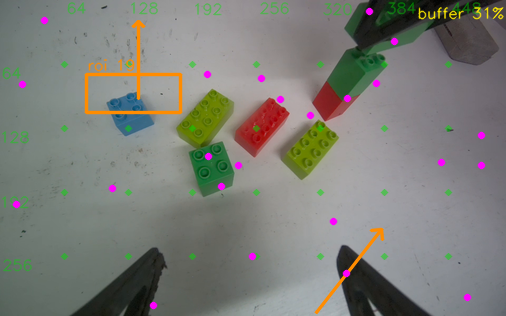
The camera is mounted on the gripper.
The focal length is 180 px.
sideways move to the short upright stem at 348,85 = 4 inches right
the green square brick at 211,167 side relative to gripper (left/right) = left
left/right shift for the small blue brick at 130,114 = 5 inches left
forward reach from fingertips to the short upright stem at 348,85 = 5 inches
